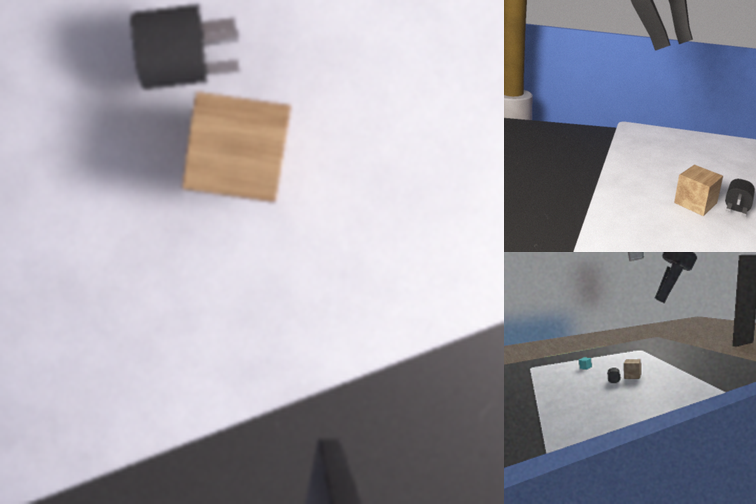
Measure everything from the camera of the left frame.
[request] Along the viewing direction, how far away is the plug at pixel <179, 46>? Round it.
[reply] 28cm.
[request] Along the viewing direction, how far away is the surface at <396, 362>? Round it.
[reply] 34cm.
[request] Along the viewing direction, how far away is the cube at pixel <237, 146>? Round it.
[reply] 27cm.
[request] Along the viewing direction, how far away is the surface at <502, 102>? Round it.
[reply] 32cm.
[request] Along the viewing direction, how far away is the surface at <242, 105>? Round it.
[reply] 27cm.
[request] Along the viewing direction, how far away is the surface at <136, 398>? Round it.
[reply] 33cm.
